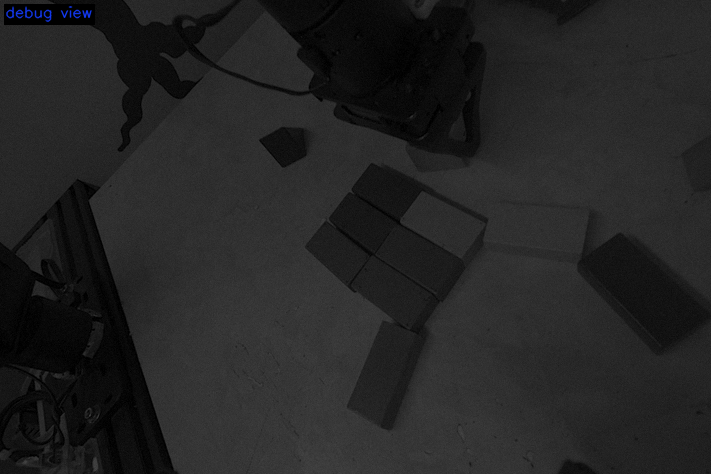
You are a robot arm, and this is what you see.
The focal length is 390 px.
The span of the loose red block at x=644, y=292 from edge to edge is 1.4 in.
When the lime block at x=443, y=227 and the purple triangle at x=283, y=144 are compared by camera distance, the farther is the purple triangle.
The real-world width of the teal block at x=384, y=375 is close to 1.3 in.
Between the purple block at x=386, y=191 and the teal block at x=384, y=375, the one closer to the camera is the teal block.
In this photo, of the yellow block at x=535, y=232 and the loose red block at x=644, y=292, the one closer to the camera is the loose red block.
